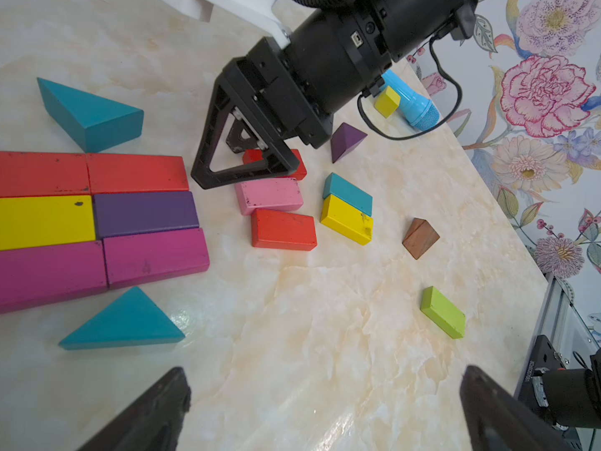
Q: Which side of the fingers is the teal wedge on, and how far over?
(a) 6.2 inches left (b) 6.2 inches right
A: (a) 6.2 inches left
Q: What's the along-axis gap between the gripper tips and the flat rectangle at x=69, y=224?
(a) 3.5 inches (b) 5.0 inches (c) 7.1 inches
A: (a) 3.5 inches
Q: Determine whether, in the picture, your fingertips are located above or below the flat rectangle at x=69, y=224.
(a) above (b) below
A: (b) below
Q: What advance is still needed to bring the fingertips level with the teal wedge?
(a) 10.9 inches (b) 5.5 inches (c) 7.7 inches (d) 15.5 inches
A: (b) 5.5 inches
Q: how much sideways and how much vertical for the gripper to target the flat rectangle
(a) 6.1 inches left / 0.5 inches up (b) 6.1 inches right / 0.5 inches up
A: (a) 6.1 inches left / 0.5 inches up
